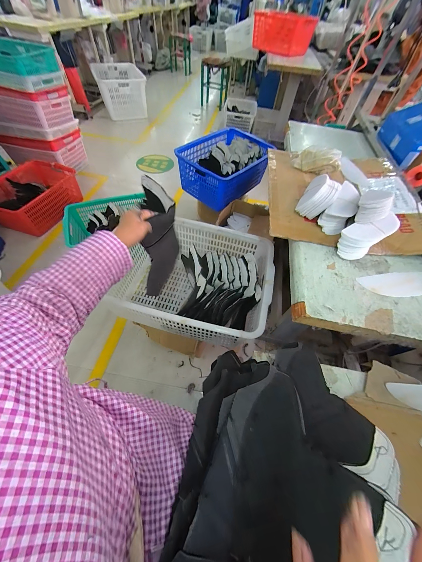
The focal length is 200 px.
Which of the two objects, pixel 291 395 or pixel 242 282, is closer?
pixel 291 395

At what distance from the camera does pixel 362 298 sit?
1.570 ft

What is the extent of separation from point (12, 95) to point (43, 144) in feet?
0.935

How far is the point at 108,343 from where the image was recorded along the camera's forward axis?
1.003m

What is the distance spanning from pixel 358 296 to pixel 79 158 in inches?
95.83

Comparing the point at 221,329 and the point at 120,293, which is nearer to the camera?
the point at 221,329

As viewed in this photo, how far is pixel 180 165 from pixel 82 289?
1.096 meters

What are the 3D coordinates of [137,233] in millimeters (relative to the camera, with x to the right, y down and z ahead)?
(-161, -105, 446)

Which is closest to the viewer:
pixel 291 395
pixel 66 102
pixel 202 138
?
pixel 291 395

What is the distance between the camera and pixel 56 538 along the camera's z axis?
0.140m

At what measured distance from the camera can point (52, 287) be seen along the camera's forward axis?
1.124 ft

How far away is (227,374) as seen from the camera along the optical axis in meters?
0.384

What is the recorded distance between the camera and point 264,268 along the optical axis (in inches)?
28.86

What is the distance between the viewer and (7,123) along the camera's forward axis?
154.3 cm

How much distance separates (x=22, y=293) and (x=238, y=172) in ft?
3.698

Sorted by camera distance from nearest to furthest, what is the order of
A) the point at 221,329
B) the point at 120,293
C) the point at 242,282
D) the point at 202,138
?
the point at 221,329, the point at 242,282, the point at 120,293, the point at 202,138

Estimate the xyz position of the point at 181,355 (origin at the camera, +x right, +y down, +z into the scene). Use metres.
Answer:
(-0.159, 0.393, 1.058)

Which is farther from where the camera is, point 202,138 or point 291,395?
point 202,138

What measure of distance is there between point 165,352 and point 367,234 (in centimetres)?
98.0

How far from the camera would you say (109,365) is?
996 millimetres

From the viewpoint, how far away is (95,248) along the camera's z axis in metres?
0.388

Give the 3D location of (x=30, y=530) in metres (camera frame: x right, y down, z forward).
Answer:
(-0.119, 0.165, 0.130)

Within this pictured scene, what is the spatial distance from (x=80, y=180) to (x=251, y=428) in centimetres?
231.8
